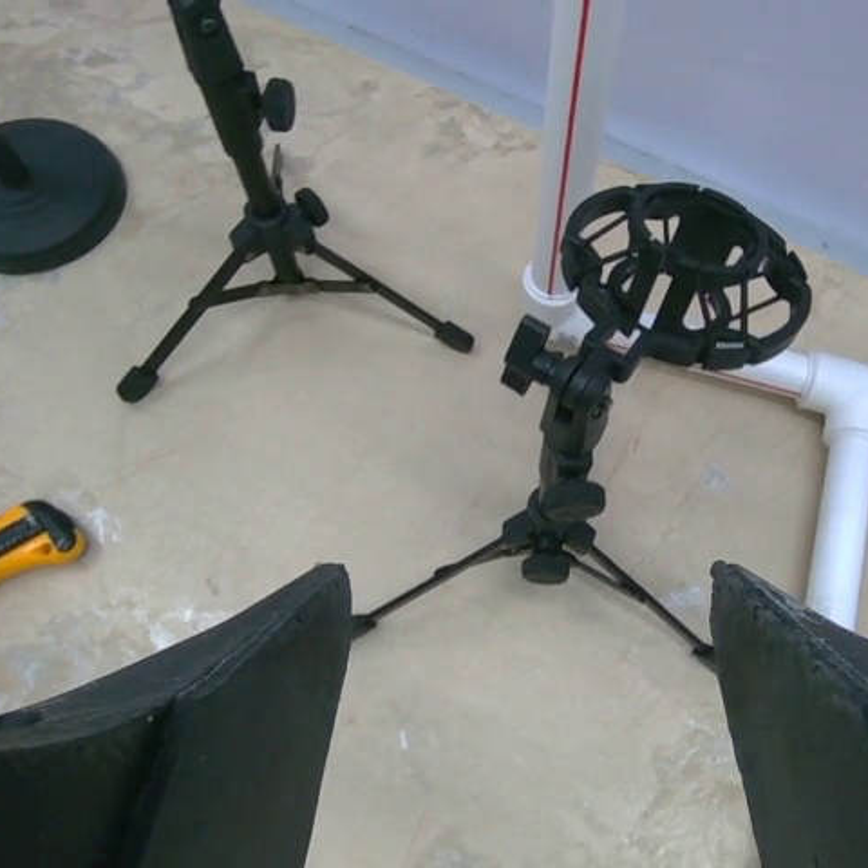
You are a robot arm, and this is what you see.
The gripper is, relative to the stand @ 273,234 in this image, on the right.
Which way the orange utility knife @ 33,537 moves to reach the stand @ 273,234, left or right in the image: right.
